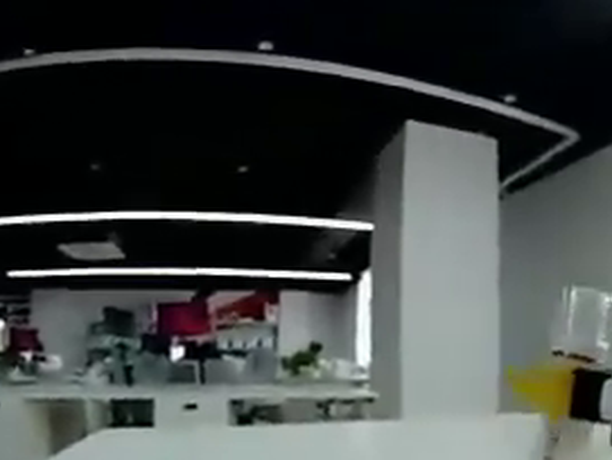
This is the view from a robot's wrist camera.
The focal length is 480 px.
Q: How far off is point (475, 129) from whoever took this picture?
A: Roughly 10.9 ft from the viewpoint.
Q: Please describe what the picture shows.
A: The picture shows a blurry view of an office-like room with a dark ceiling, linear lights, a pale pillar, cluttered desks and a white surface in the foreground.
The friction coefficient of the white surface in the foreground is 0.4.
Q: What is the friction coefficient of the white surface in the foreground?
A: 0.4
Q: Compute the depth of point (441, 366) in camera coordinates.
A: It's about 9.0 ft away.
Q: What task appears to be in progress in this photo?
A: No task is evident, as the photo shows only a room with no manipulation visible.
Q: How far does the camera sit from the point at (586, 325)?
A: Around 0.8 ft.
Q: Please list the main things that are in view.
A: Pillar, ceiling lights, desks, plant, white surface, yellow object
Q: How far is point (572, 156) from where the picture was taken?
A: Approximately 10.8 ft.
